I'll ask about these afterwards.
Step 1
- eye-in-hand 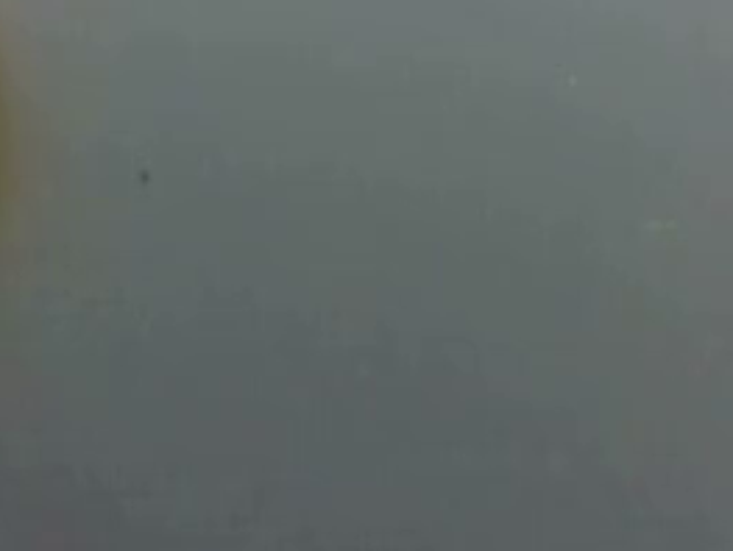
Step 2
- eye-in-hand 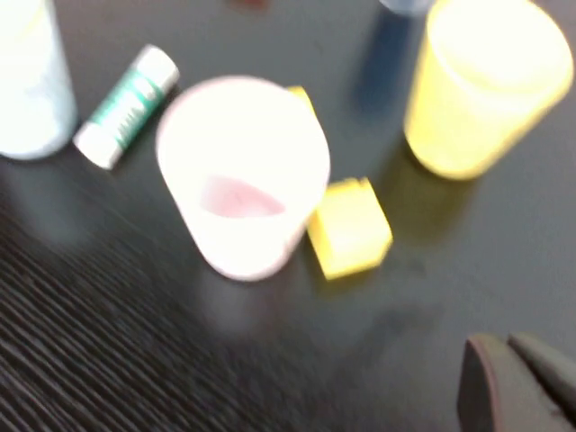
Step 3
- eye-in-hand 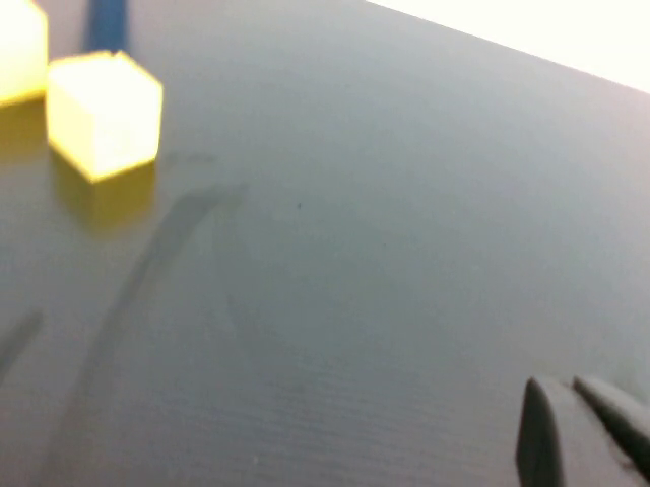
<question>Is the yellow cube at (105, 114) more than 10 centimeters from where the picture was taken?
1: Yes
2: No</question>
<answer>1</answer>
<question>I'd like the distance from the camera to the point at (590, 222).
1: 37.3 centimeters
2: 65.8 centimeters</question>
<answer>1</answer>
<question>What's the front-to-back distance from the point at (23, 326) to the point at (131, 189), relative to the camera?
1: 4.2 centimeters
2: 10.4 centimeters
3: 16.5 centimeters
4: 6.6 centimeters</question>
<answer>4</answer>
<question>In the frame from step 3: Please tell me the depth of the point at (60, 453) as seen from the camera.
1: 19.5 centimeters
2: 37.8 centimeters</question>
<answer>1</answer>
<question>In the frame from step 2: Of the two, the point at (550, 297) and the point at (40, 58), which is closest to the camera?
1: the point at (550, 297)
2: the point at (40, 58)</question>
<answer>2</answer>
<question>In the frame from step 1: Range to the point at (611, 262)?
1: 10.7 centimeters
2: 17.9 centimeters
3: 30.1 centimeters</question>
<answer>3</answer>
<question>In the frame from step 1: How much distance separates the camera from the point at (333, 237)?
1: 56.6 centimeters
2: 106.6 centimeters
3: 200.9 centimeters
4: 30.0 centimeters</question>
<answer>4</answer>
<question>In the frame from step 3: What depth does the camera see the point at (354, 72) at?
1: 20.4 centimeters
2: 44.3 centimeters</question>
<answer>2</answer>
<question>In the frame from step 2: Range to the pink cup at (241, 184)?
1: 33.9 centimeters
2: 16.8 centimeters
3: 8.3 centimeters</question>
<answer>1</answer>
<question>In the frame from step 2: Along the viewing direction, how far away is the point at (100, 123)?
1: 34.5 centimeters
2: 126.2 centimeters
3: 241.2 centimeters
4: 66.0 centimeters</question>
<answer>1</answer>
